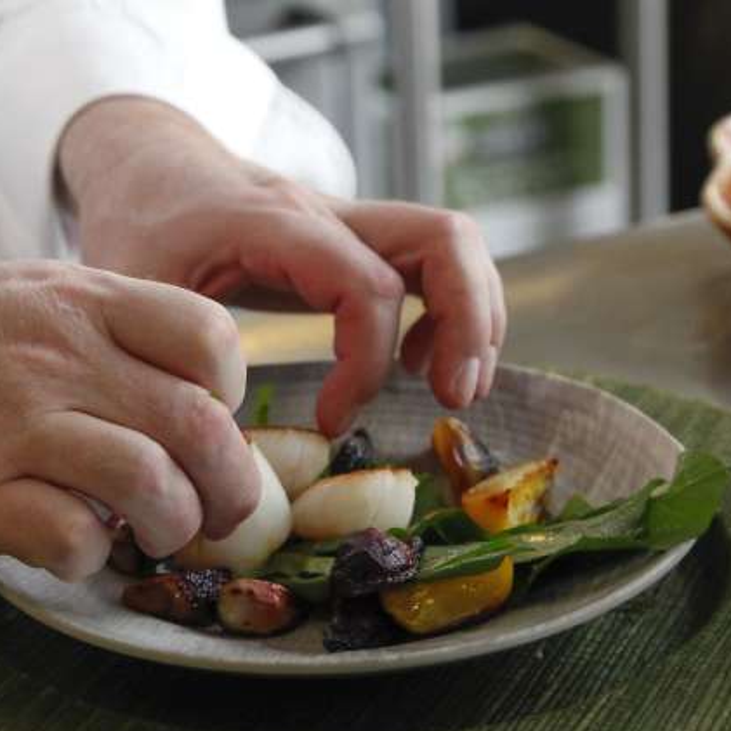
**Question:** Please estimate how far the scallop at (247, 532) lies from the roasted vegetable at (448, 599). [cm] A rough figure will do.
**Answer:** 8 centimeters

